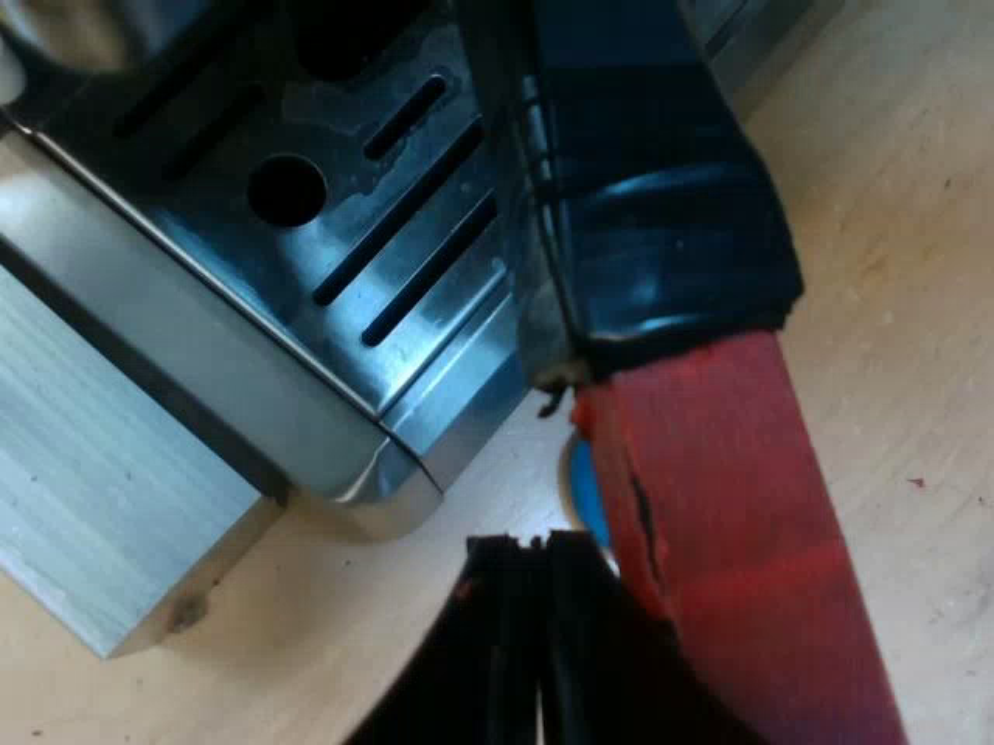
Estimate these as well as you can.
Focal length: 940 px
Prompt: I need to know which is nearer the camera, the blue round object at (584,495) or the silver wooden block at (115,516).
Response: silver wooden block

